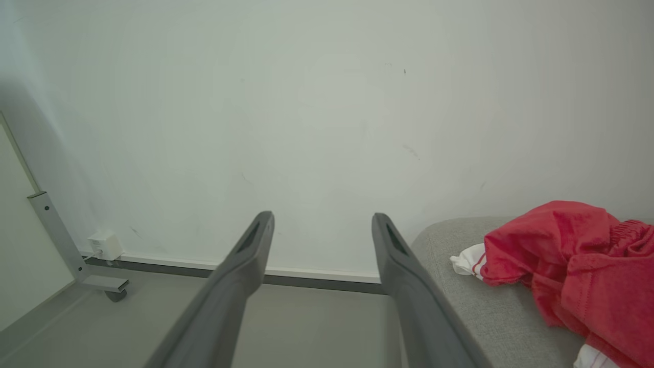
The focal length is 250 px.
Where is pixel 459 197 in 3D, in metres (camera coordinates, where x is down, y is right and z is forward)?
(-0.014, 0.320, 0.579)

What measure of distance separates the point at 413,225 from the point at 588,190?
1.240ft

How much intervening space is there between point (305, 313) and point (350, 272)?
0.177m

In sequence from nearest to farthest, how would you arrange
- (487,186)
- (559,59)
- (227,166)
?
1. (559,59)
2. (487,186)
3. (227,166)

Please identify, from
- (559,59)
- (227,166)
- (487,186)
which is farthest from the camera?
(227,166)

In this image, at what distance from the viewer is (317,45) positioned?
1.666 ft

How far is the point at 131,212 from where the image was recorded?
827 millimetres

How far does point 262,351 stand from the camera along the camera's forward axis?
24.47 inches

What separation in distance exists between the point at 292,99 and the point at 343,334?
1.961ft

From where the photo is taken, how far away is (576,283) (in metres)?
0.197

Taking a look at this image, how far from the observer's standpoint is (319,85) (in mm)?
539

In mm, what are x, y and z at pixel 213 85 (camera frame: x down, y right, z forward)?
(-281, -262, 589)

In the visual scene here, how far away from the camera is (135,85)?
2.070 feet

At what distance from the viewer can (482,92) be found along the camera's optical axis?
18.85 inches

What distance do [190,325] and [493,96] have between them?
607mm

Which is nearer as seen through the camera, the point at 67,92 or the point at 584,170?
the point at 584,170

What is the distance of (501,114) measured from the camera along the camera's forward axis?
1.598ft

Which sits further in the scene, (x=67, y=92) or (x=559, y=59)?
(x=67, y=92)

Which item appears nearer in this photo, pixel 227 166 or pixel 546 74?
pixel 546 74

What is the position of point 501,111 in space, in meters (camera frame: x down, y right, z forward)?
(-0.185, 0.357, 0.485)

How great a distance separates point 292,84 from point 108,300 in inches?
36.26

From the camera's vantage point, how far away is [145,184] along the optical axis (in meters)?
0.762

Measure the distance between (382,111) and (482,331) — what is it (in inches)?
17.26
